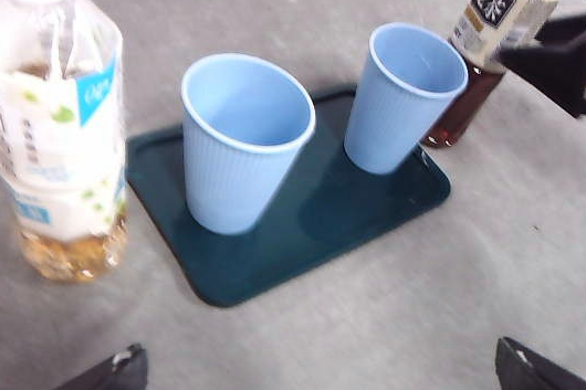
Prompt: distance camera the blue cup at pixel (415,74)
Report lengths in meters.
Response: Depth: 0.444 m.

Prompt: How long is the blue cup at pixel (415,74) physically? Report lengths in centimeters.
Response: My estimate is 12.5 cm.

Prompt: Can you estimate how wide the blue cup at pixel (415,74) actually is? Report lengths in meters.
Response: I'd estimate 0.072 m.

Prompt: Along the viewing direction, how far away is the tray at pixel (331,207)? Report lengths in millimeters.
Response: 431 mm from the camera.

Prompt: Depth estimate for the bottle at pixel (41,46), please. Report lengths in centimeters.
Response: Looks like 20.1 cm.

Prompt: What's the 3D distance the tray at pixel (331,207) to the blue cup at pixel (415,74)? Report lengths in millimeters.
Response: It's about 140 mm.

